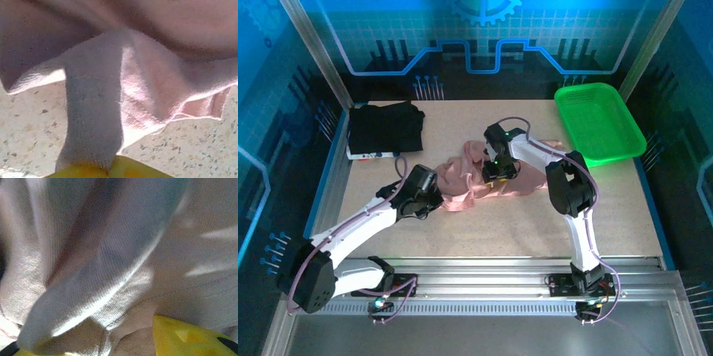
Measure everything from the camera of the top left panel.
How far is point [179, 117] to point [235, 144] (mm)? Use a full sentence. Measured point to point, point [179, 117] and point [235, 144] are 62 millimeters apart.
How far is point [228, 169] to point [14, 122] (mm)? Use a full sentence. Measured point to point, point [228, 169] and point [14, 122] are 158 millimeters apart.
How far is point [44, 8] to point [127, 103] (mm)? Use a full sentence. Measured point to point, point [44, 8] and point [127, 103] are 65 millimeters apart.
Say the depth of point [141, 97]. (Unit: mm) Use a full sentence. Relative to the camera, point [141, 97] sits at a depth of 130 millimeters.
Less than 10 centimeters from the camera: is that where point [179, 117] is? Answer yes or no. No
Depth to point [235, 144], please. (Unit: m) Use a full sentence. Looking through the camera, point [235, 144] is about 0.246 meters away.
